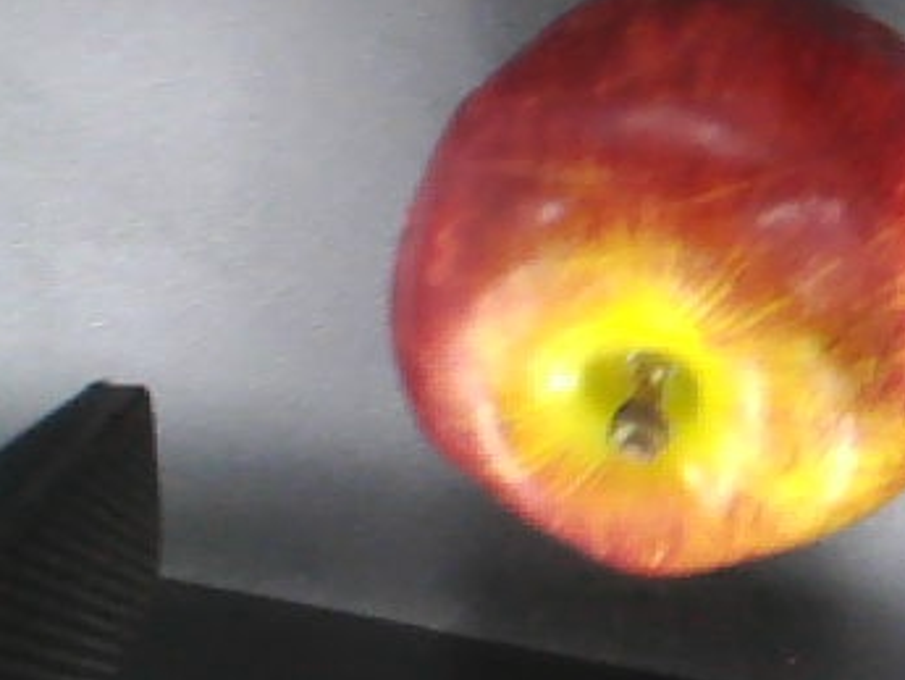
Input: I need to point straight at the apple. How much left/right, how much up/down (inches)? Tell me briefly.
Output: Correction is 0.4 in right and 0.5 in up.
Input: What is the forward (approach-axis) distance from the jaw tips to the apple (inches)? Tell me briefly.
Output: Roughly 0.9 in ahead of the tips.
